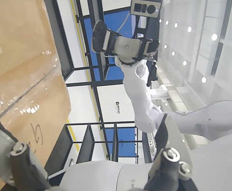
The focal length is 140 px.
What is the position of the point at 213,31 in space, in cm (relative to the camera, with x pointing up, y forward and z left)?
(186.1, 438.7, -283.2)

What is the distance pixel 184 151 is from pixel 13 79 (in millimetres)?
184

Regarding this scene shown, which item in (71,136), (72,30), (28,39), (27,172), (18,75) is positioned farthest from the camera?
(72,30)

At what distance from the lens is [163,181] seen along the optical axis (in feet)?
0.219

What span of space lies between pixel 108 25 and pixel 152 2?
2810 mm

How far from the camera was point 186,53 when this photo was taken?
17.217ft

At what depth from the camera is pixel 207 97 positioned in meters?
4.722

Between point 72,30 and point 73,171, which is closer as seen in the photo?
point 73,171

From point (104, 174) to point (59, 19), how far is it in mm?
1185

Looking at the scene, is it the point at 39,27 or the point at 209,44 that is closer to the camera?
the point at 39,27

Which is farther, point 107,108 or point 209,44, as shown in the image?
point 209,44

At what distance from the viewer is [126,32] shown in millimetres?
2907

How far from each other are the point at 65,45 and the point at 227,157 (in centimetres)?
127.9

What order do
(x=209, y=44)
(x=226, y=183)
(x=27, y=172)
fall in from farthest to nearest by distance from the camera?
(x=209, y=44) → (x=226, y=183) → (x=27, y=172)

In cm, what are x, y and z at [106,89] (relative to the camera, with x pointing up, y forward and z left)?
(13.9, 351.7, 24.6)

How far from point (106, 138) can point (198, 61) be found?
3.920 meters

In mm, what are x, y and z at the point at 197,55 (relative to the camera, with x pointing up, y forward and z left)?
(1318, 4959, -2658)

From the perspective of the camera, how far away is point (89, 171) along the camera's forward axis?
37.6 centimetres

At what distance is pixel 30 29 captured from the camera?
0.629 feet

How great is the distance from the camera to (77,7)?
2710mm

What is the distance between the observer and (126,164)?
404 millimetres

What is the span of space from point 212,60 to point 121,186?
5357mm

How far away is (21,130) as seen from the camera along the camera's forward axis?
0.151 meters
